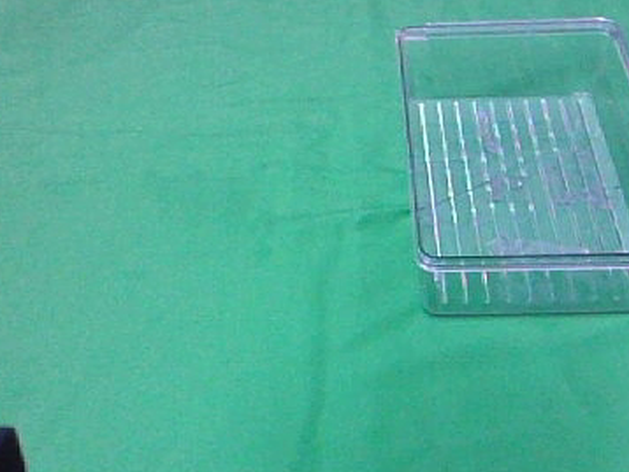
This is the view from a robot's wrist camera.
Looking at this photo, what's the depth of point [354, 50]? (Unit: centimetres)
Depth: 59.2 centimetres.
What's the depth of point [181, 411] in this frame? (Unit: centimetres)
Around 40.9 centimetres.
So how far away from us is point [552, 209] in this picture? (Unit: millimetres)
It's roughly 485 millimetres from the lens.
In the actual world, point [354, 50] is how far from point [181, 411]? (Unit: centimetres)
Estimated: 29.2 centimetres.
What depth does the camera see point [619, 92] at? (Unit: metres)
The camera is 0.503 metres from point [619, 92].
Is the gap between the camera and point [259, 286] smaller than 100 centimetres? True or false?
true
